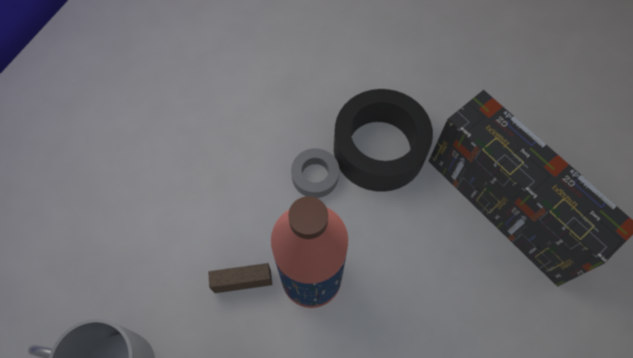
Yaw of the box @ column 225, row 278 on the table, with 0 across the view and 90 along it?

8°.

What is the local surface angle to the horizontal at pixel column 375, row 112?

90°.

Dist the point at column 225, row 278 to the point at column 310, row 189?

14.0 cm.

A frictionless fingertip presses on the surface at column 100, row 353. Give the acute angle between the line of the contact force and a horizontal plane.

90°.

